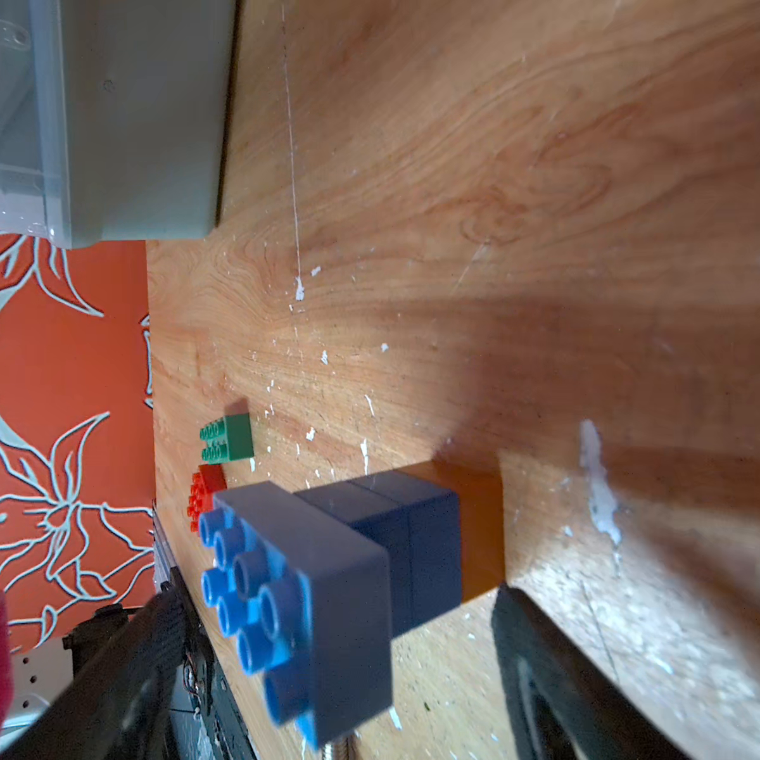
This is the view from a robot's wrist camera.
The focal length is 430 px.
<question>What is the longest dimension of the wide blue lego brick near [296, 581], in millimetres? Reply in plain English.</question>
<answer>The longest visible dimension of the wide blue lego brick near [296, 581] is 64 millimetres.</answer>
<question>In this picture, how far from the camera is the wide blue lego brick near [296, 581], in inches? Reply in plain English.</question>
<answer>In camera coordinates, the wide blue lego brick near [296, 581] has a depth of 3.3 inches.</answer>
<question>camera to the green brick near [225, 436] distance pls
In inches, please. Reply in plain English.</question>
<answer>The camera is separated from the green brick near [225, 436] by 12.5 inches.</answer>
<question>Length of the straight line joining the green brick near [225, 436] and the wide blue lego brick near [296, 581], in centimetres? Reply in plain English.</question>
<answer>distance from the green brick near [225, 436] to the wide blue lego brick near [296, 581] is roughly 24.7 centimetres</answer>
